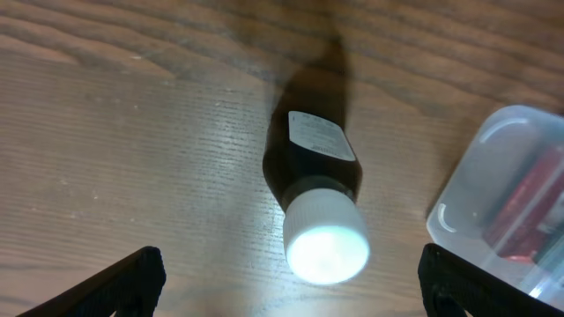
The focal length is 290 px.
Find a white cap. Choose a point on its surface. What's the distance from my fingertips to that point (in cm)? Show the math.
Where the fingertips would meet: pixel (281, 260), depth ≈ 9.5 cm
White cap: pixel (326, 237), depth ≈ 9.3 cm
Ahead = object depth − fingertip depth = 9.3 − 9.5 = -0.2 cm
Right of the fingertips ≈ 1.5 cm
Down from the fingertips ≈ -0.8 cm
Straight-line distance = √(ahead² + right² + down²) = √((-0.2)² + 1.5² + (-0.8)²) = 1.7 cm
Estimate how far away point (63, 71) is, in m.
0.179
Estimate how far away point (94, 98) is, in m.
0.187
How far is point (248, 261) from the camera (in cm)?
25.0
